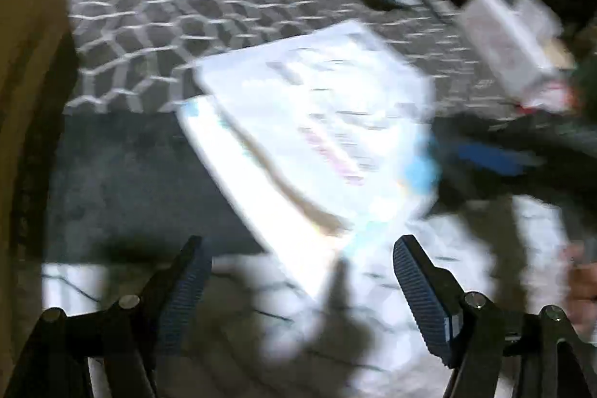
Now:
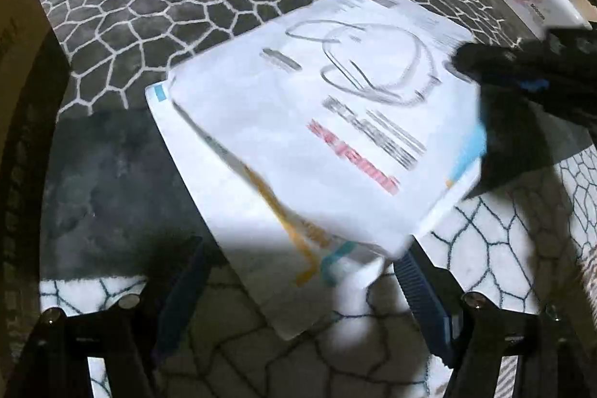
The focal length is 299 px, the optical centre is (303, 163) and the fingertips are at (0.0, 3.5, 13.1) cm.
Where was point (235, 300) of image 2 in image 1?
[231, 286]
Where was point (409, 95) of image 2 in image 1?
[373, 123]
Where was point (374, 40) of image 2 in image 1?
[351, 76]
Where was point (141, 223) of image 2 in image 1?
[149, 216]
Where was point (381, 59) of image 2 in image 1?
[356, 91]
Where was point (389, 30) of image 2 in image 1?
[365, 70]
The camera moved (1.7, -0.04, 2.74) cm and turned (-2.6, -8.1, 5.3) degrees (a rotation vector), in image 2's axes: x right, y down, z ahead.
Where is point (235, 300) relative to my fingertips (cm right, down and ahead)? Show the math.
Same point in image 1: (231, 286)
Lens distortion: large, but it mostly cancels out here
Without the rotation = (231, 286) rotated by (2.6, 8.1, -5.3) degrees = (286, 272)
Shift in x = 286 - 235 = 51 px
Pixels from centre = 286 - 303 = -17 px
Depth = (focal length × move right - pixels from centre × move ahead) / shift = (299 × 1.7 - (-17) × 2.74) / 51 = (508.3 - (-46.58)) / 51 = 554.88 / 51 = 10.9 cm
Right of the camera ≈ -2.7 cm
Down from the camera ≈ 5.5 cm
Offset = (right, down, depth) - fingertips = (-2.7, 5.5, 10.9) - (0.0, 3.5, 13.1) = (-2.7, 2.0, -2.2) cm
Would the fingertips close on that exact spot? maybe
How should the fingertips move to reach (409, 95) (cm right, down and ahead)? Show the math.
Same point in image 1: (373, 123)
Lens distortion: too large to triangulate
Estimated depth ≈ 16.2 cm
Right of the camera ≈ 6.2 cm
Down from the camera ≈ -3.9 cm
Offset = (right, down, depth) - fingertips = (6.2, -3.9, 16.2) - (0.0, 3.5, 13.1) = (6.2, -7.4, 3.1) cm
Would the fingertips close on that exact spot? no
